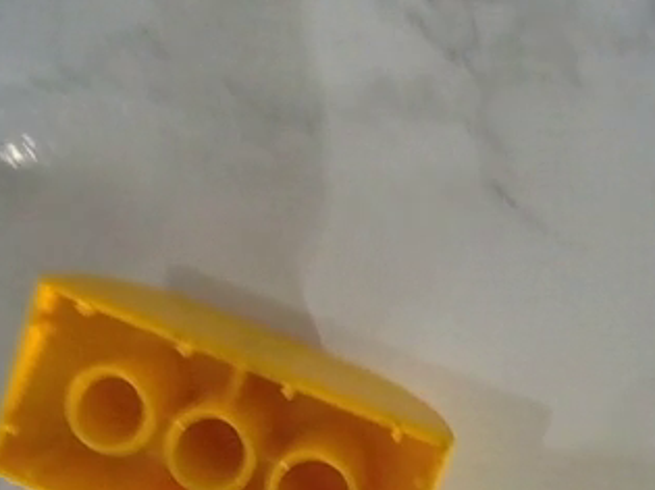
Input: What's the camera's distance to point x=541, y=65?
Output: about 0.126 m
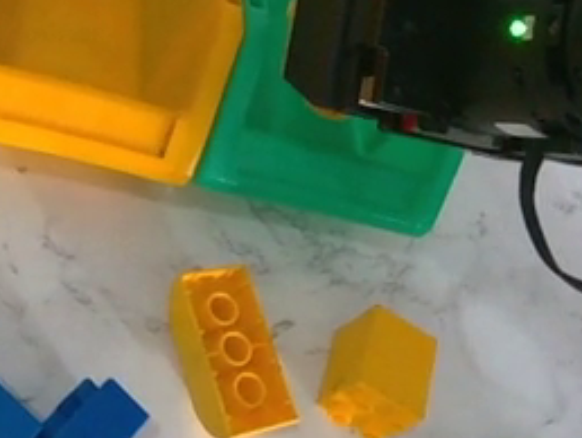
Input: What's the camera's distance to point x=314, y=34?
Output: about 0.322 m
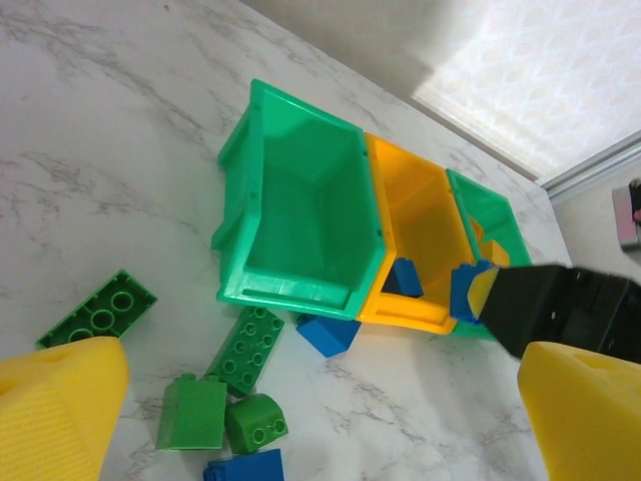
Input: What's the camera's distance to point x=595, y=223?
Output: about 0.776 m
